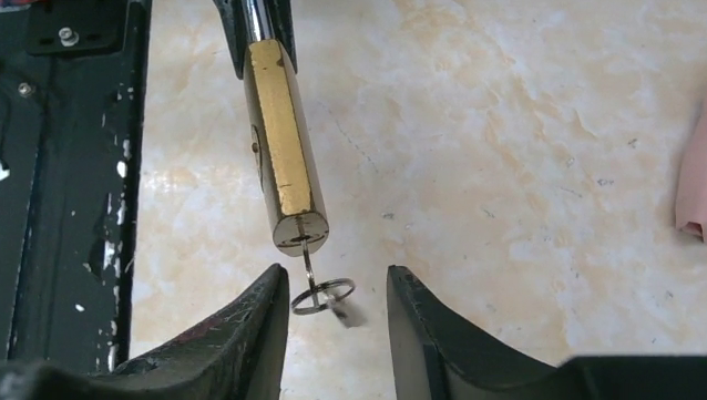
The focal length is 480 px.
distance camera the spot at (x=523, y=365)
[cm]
Somewhere near 7.4 centimetres.
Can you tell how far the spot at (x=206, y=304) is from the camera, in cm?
Looks like 29.3 centimetres.
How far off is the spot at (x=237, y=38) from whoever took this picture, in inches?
I'd say 6.0 inches.
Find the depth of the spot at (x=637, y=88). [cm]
About 34.0 centimetres from the camera.
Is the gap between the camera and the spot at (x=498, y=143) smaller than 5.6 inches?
no
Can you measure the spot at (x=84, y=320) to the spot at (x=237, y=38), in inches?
About 8.8 inches, straight-line.
